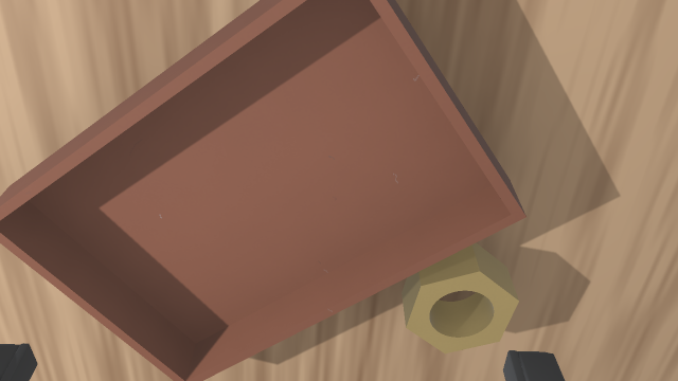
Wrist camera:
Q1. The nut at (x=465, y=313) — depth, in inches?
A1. It's roughly 8.1 in from the lens.

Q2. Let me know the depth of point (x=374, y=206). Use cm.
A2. Around 18.6 cm.

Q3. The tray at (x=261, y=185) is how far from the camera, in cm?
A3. 18.2 cm.

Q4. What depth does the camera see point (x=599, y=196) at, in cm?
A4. It's roughly 18.7 cm from the lens.

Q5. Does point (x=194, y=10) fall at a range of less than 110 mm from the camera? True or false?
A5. False.

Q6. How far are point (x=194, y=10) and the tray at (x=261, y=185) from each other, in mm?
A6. Just about 54 mm.

